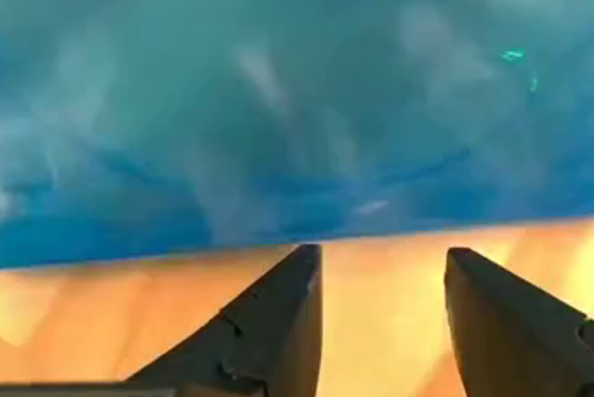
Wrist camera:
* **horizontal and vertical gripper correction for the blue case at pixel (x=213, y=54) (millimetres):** left by 45, up by 34
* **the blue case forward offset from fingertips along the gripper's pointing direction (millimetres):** 63
